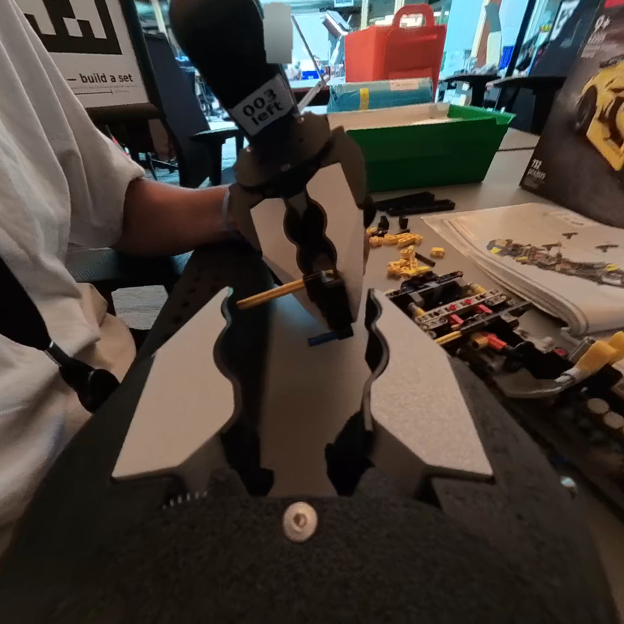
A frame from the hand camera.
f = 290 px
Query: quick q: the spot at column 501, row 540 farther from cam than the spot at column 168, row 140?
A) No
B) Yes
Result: A) No
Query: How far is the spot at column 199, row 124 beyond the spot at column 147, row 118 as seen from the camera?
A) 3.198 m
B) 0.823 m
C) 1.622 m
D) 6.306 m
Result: B) 0.823 m
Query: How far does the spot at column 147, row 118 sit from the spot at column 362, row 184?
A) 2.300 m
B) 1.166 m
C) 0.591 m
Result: C) 0.591 m
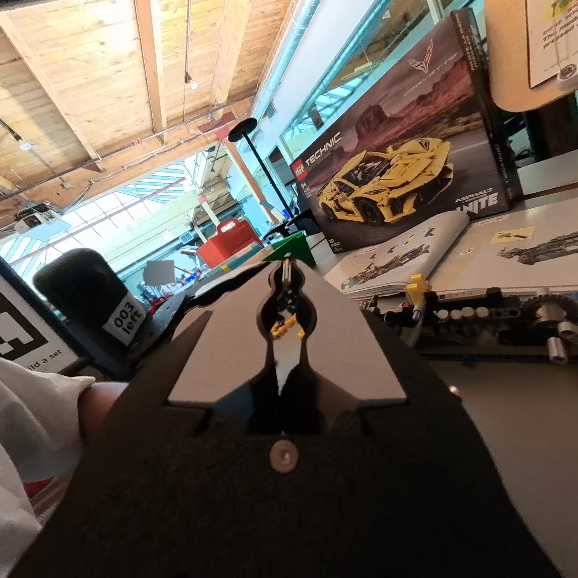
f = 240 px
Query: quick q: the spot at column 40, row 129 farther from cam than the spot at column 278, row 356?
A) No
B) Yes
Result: B) Yes
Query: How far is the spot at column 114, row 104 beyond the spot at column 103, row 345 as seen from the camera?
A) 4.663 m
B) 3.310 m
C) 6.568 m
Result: B) 3.310 m
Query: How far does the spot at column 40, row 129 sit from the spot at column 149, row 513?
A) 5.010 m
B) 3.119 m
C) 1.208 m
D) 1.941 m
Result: A) 5.010 m
